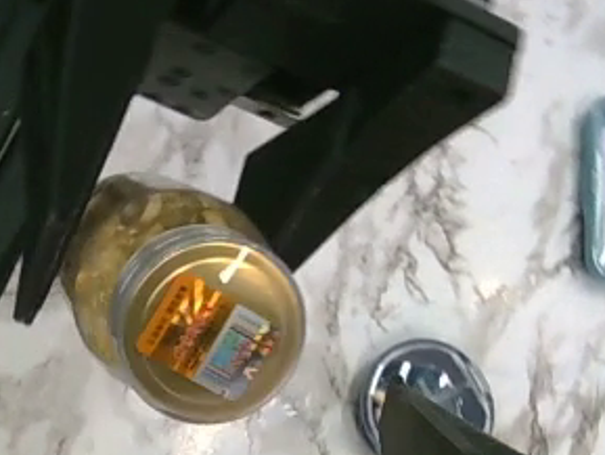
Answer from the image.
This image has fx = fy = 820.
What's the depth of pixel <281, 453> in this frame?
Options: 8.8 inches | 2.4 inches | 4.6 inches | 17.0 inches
17.0 inches

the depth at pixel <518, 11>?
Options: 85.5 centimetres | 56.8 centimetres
56.8 centimetres

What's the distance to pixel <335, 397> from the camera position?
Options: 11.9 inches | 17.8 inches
17.8 inches

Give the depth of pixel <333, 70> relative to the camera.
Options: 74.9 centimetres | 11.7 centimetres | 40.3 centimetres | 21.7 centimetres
21.7 centimetres

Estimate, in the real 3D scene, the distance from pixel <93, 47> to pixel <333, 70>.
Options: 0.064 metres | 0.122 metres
0.064 metres

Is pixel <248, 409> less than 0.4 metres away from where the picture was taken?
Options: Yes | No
Yes

